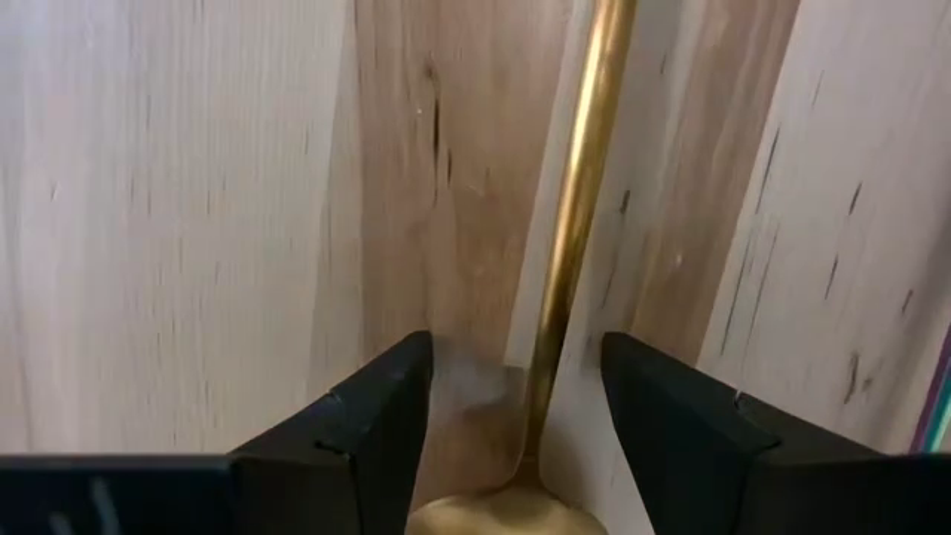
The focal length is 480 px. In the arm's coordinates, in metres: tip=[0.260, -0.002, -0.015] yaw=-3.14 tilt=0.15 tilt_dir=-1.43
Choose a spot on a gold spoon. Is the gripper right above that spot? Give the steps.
Gold spoon: pixel (572, 237)
Going straight down, the gripper lands at: (523, 355)
Error right in the picture ≈ 0.010 m
Error up in the picture ≈ 0.027 m
Picture right, in the arm's axes = (cos(yaw), sin(yaw)) = (cos(-3.14), sin(-3.14)) = (-1.000, -0.002)
Picture up, in the arm's axes = (-sin(yaw), cos(yaw)) = (0.002, -1.000)
Move = error right * picture right + error up * picture up = 0.010 * (-1.000, -0.002) + 0.027 * (0.002, -1.000) = (-0.010, -0.027) m
New position = tip + move = (0.260, -0.002) + (-0.010, -0.027) = (0.250, -0.029) m
Distance to move = sqrt((-0.010)^2 + (-0.027)^2) = 0.029 m
Lined up (within 0.02 m)? 0.029 >= 0.02, so no
